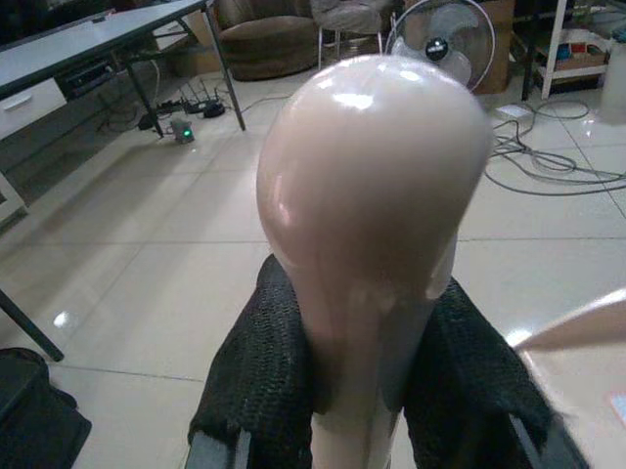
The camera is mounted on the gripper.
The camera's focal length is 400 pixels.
* **point x=166, y=388 depth (from camera) (inches):** 35.7
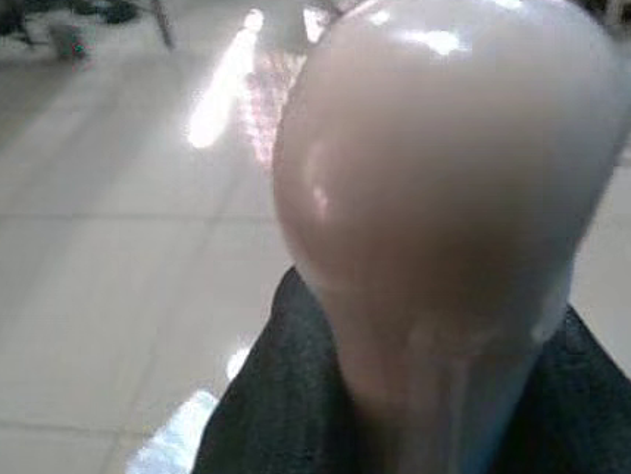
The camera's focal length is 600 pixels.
* **point x=46, y=404 depth (from camera) (inches):** 37.4
